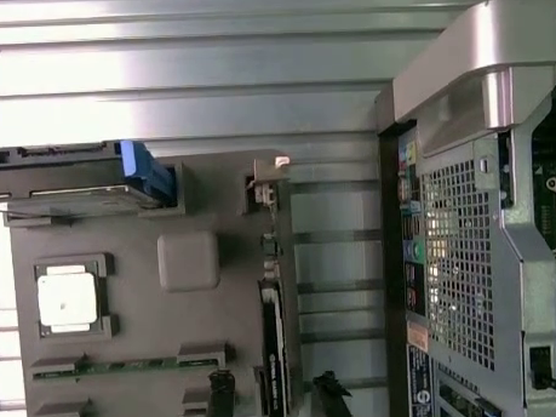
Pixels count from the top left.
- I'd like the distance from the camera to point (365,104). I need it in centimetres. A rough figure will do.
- 39 centimetres
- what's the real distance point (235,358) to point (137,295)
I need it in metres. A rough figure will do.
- 0.09 metres
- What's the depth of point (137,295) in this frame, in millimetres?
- 362 millimetres
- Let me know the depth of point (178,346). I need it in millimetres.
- 363 millimetres
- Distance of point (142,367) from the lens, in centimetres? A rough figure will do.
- 34 centimetres
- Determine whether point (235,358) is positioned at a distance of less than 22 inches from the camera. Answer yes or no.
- yes
